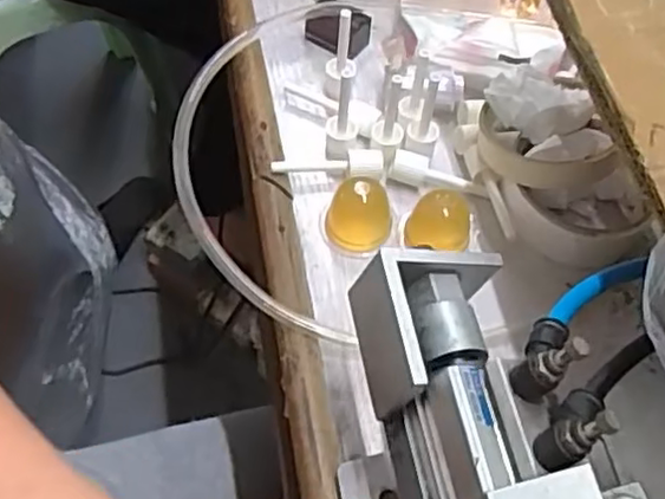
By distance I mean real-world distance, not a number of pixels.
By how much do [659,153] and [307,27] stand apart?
28.3 centimetres

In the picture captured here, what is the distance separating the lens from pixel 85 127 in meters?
1.455

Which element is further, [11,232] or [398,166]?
[11,232]

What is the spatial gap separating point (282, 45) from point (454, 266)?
25.0 centimetres

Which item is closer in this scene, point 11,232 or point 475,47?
point 475,47

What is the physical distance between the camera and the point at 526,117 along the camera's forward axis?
16.72 inches

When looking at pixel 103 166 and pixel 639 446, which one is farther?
pixel 103 166

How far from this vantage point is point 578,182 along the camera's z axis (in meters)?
0.408

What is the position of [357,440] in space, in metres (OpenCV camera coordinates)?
(0.012, 0.092, 0.367)

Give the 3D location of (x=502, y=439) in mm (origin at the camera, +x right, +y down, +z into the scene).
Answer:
(61, 68, 271)

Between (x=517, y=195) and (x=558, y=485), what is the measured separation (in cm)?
20.4

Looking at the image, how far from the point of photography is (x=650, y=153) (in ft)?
0.915

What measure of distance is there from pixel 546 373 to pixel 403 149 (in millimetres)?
206

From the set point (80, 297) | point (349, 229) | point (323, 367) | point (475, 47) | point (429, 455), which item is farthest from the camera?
point (80, 297)

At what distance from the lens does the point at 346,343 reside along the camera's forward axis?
38.2cm

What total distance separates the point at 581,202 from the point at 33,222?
1.905ft

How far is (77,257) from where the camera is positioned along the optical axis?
880mm

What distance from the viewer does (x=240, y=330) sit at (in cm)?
111.0

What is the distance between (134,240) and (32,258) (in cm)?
40.4

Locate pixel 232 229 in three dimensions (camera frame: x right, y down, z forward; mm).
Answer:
(-147, -29, 1111)

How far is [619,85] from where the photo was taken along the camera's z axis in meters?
0.299

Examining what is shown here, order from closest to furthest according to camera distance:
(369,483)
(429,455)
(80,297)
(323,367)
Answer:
(429,455) < (369,483) < (323,367) < (80,297)

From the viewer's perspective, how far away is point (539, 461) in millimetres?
262
